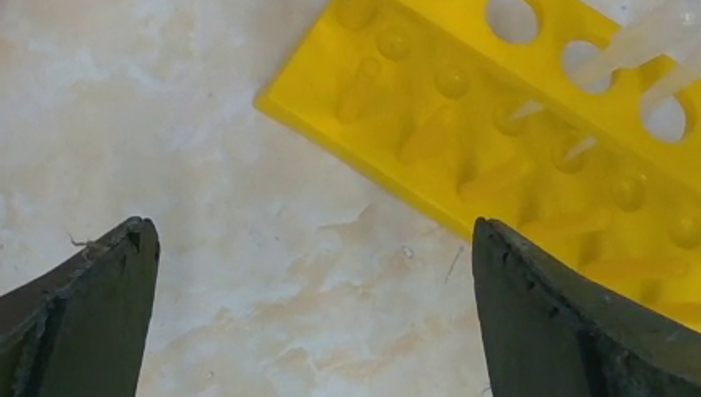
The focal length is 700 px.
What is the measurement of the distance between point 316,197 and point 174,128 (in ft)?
0.24

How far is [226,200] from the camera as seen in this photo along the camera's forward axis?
0.31 m

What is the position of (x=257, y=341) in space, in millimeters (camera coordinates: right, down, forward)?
(-41, 61, 306)

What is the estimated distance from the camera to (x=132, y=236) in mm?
129

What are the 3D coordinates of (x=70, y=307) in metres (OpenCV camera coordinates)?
(-0.039, 0.015, 0.095)

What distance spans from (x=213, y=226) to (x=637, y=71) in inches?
7.20

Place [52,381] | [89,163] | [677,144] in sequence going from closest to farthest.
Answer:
[52,381], [677,144], [89,163]

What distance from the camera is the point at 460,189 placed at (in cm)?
31.6

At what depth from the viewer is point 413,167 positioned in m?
0.31

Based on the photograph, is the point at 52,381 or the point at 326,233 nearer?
the point at 52,381

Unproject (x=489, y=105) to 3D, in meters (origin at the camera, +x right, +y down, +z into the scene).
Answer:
(0.063, -0.043, 0.321)

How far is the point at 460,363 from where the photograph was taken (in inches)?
12.51

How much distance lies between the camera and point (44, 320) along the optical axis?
8.9 centimetres

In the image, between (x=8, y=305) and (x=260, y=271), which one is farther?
(x=260, y=271)

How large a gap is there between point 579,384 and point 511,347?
0.03 m

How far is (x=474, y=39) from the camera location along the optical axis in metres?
0.24

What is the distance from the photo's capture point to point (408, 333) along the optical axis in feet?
1.04

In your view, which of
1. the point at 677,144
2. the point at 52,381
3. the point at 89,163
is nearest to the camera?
the point at 52,381

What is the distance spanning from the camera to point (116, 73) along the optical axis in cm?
31.2

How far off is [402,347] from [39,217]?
169mm

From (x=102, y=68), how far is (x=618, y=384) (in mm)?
283

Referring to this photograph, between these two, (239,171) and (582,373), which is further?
(239,171)

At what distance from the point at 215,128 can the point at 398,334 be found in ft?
0.41
